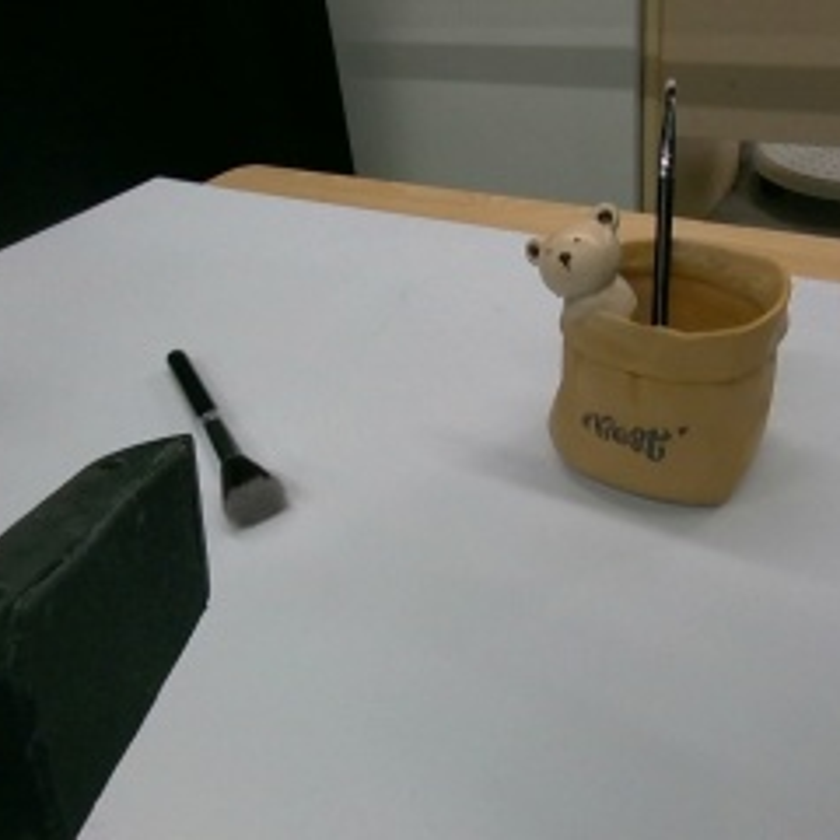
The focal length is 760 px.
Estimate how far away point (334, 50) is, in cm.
172.2
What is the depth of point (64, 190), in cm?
132.4
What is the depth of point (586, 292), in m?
0.25
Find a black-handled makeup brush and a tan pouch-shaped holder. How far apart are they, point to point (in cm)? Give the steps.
Black-handled makeup brush: at (250, 488), depth ≈ 29.9 cm
Tan pouch-shaped holder: at (659, 414), depth ≈ 25.9 cm
Difference across the image ≈ 15.3 cm
Depth difference = 29.9 - 25.9 = 4.0 cm
Distance = √(difference across the image² + depth difference²) = √(15.3² + 4.0²) = 15.8 cm
